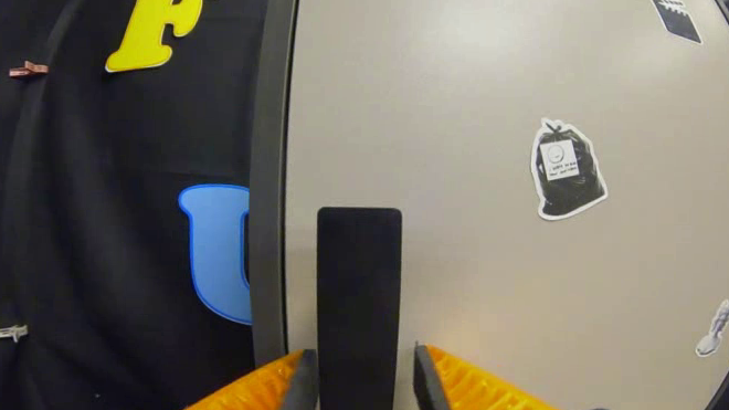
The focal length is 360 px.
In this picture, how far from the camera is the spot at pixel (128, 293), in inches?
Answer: The depth is 23.1 in.
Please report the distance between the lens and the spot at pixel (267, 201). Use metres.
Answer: The camera is 0.161 m from the spot at pixel (267, 201).
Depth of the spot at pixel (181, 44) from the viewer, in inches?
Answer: Approximately 24.4 in.
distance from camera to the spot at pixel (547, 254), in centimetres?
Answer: 15.0 cm from the camera.
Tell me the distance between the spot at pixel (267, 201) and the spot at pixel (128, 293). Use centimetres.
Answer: It comes to 64.3 cm.
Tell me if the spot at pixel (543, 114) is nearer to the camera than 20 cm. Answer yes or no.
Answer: Yes.
